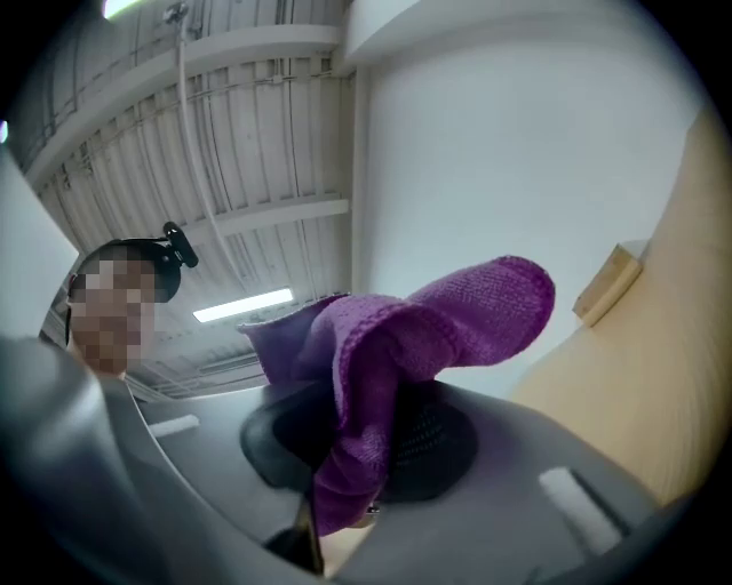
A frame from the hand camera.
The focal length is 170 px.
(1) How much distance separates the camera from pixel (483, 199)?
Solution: Its depth is about 62.4 cm.
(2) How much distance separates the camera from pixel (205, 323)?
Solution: Its depth is about 216.0 cm.
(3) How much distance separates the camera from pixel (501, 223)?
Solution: Its depth is about 58.4 cm.
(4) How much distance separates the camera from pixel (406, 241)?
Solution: Its depth is about 123.3 cm.
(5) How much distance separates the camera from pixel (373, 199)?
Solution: Its depth is about 146.3 cm.
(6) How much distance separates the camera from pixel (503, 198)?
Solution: Its depth is about 53.6 cm.
